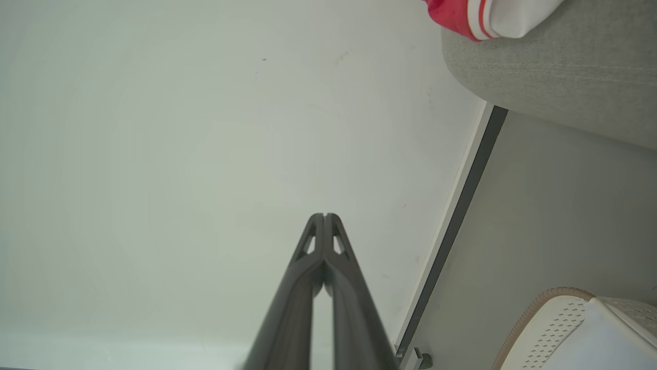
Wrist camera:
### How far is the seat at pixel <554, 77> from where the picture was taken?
approximately 18.0 centimetres

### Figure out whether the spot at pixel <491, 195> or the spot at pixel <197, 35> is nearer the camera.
the spot at pixel <197, 35>

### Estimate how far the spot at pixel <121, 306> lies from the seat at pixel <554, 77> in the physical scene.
approximately 118.8 centimetres

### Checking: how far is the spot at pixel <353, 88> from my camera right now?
approximately 55.9 centimetres

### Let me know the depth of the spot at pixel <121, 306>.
approximately 83.9 centimetres

